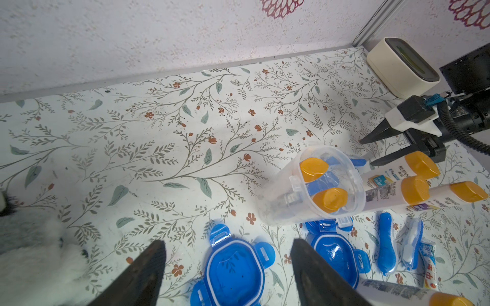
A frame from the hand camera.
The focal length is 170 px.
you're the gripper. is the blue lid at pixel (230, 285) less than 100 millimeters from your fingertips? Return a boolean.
False
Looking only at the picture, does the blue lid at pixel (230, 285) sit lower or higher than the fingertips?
Lower.
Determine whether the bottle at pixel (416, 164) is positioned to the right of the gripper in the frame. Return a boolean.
True
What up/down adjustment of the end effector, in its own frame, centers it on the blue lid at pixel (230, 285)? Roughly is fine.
17 centimeters down.
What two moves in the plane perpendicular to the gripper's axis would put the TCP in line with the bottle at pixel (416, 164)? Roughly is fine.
29 centimeters right, 5 centimeters down.
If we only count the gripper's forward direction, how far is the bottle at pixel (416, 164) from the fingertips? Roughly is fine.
Approximately 17 centimeters.
